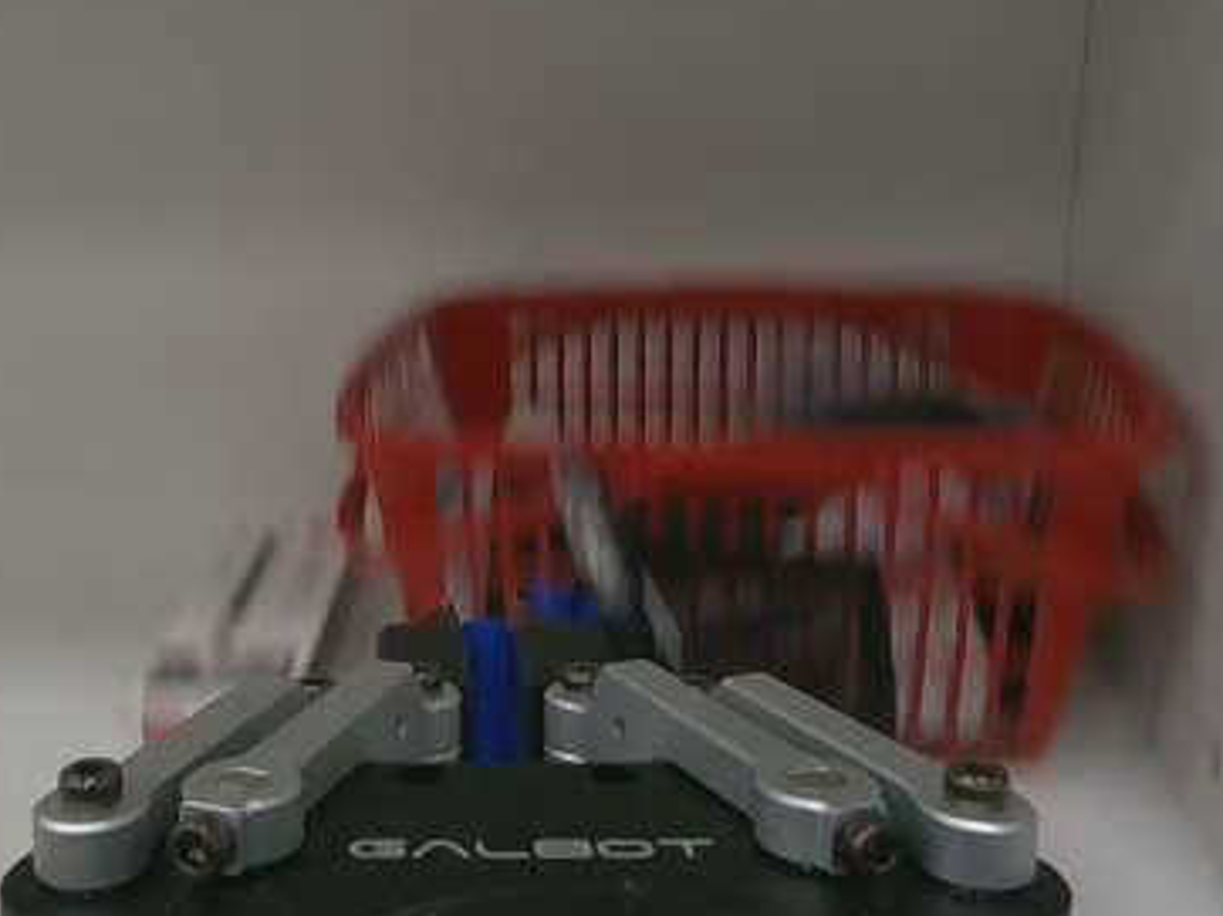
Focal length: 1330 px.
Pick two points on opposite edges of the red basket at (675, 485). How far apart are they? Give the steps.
Real span ≈ 23.0 cm
Opposite edges: (351, 445), (1159, 546)
Apparent span = √((1159 - 351)² + (546 - 445)²) = 814 px
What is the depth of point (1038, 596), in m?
0.362
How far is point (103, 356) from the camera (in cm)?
58.0
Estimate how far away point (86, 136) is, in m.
0.552
